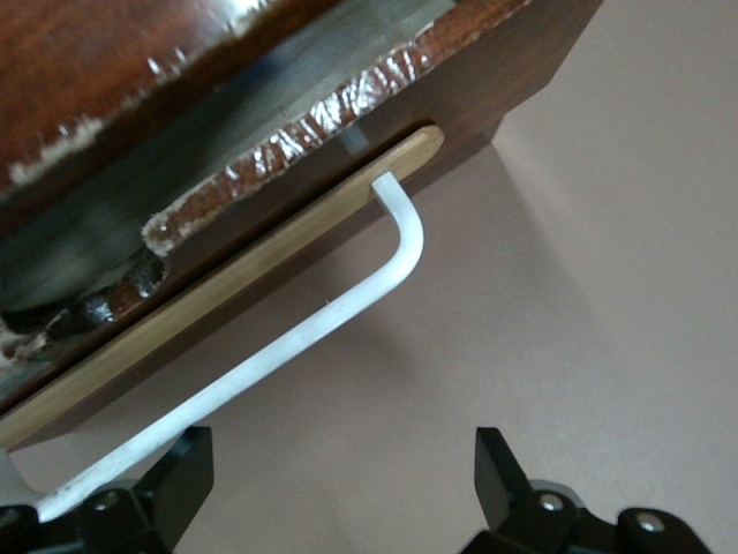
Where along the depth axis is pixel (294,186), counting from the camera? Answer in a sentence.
The distance from the camera to pixel (294,186) is 13.1 cm.
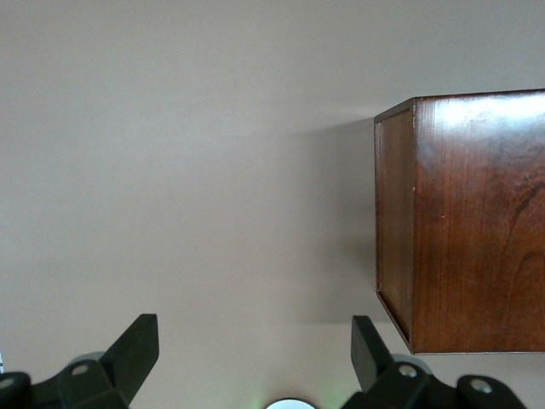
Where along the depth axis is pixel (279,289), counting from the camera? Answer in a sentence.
The distance from the camera to pixel (279,289) is 67.4 cm.
